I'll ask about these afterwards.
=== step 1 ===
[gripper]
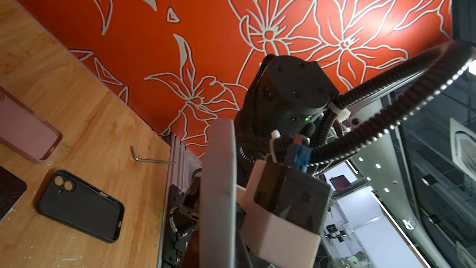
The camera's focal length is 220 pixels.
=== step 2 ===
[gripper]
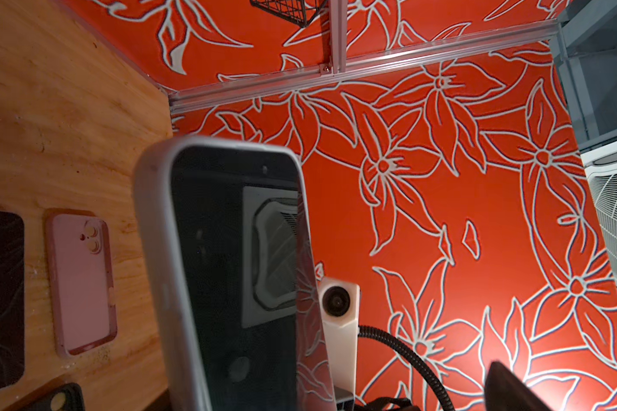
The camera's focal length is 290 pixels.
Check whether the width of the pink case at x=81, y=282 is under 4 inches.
Yes
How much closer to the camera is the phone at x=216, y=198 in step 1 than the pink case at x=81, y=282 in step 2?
11.0 inches
